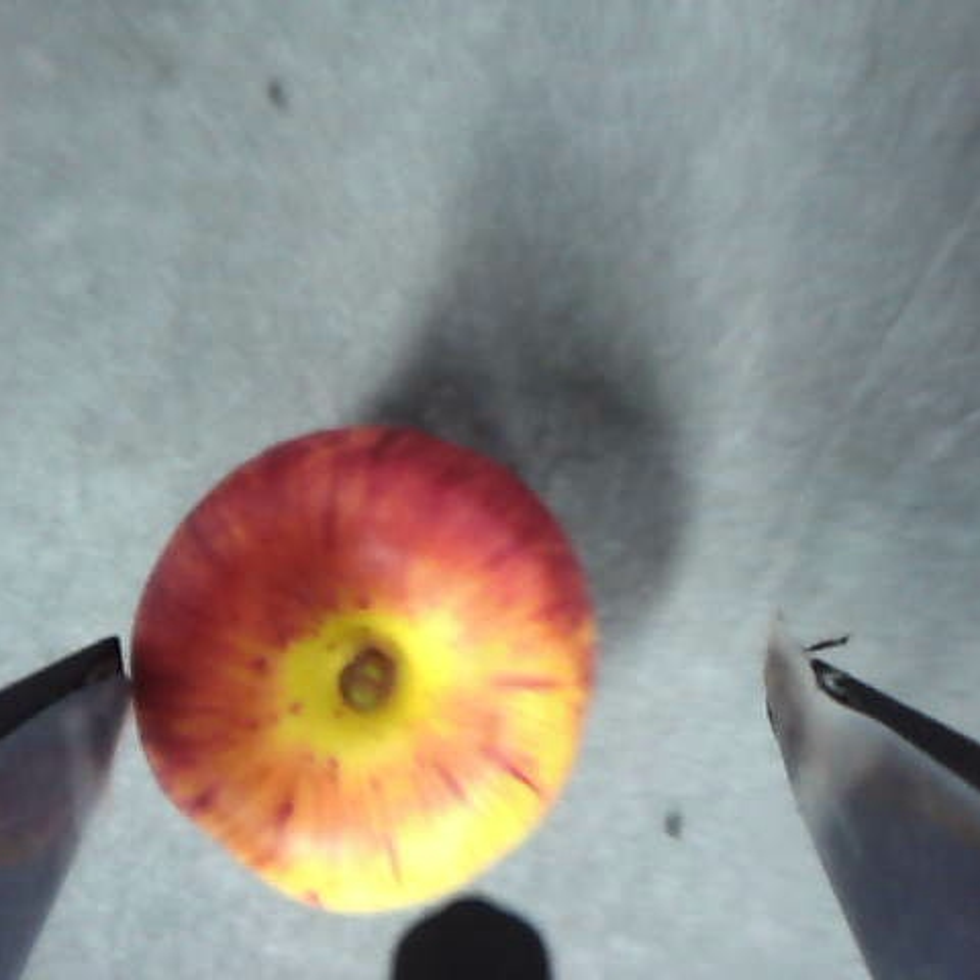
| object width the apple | 6.5 centimeters |
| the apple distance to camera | 12.6 centimeters |
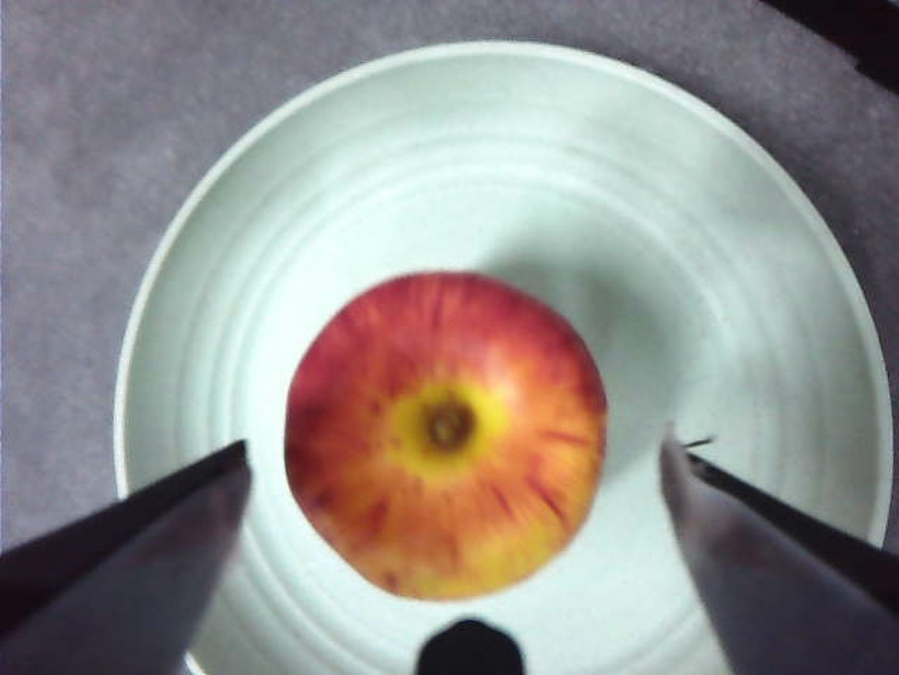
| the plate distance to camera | 17.7 centimeters |
